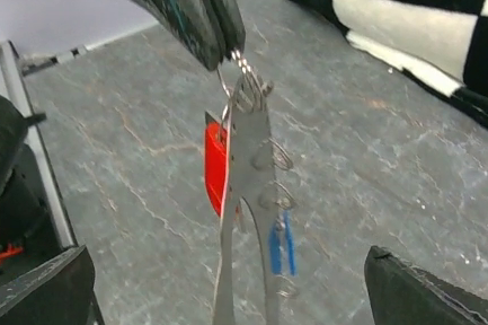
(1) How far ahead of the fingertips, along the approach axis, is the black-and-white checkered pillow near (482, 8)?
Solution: 32.3 centimetres
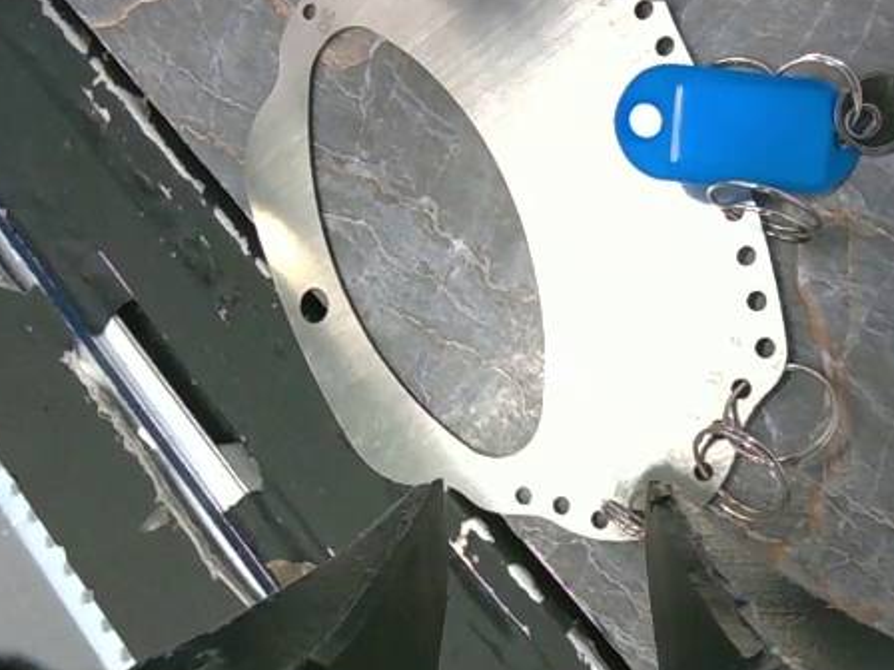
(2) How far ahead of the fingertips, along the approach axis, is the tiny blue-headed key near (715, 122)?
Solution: 6.2 centimetres
